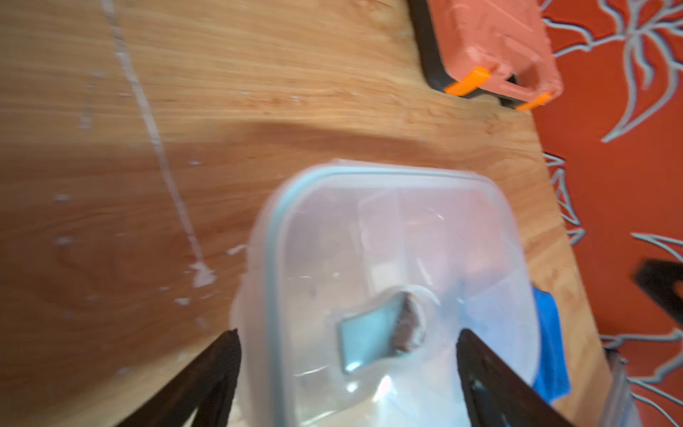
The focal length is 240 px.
Would lifting the orange tool case @ 482,40 straight up in the picture leave it on the left side of the image? no
Splitting the photo down the middle, which half would be safe to throw away if the part of the orange tool case @ 482,40 is needed, right or left? left
If each half of the frame held a separate inventory, which half's inventory, right or left, would contain the blue cloth @ 553,387? right
